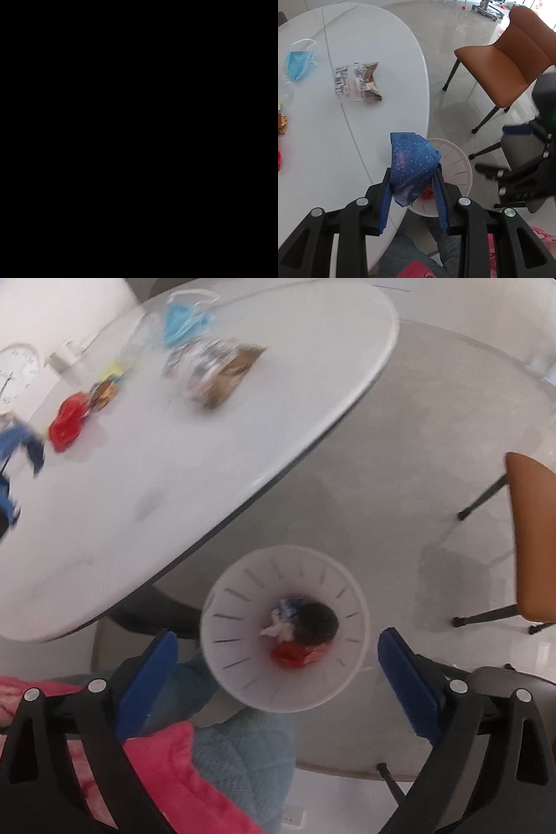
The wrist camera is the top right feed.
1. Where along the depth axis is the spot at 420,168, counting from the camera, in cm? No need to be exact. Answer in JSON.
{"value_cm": 10}
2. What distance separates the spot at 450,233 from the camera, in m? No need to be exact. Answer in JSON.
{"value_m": 0.07}
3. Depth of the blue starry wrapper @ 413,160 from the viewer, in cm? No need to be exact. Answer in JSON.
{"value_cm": 10}
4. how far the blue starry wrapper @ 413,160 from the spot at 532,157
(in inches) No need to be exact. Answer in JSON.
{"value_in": 30}
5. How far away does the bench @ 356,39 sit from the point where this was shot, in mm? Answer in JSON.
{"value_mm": 336}
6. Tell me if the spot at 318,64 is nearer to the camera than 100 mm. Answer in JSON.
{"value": false}
